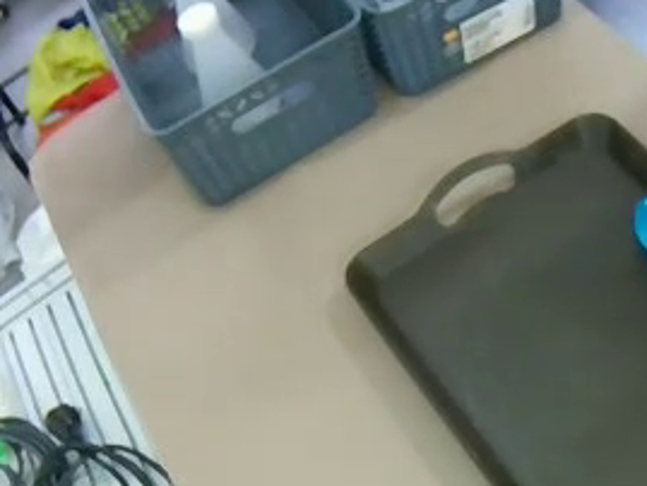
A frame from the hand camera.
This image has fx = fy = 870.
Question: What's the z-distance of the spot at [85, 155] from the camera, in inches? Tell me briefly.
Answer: From where the picture was taken, the spot at [85, 155] is about 39.0 in away.

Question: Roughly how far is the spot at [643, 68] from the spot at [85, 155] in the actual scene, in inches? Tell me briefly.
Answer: Taking depth into account, the spot at [643, 68] and the spot at [85, 155] are 24.3 in apart.

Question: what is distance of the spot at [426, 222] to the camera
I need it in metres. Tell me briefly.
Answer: The camera is separated from the spot at [426, 222] by 0.769 m.

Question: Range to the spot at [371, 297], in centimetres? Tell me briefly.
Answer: The depth of the spot at [371, 297] is 74.4 cm.

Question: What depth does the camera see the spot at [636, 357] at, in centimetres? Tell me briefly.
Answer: The estimated depth of the spot at [636, 357] from the camera is 65.6 cm.

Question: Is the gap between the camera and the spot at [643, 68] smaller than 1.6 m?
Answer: Yep

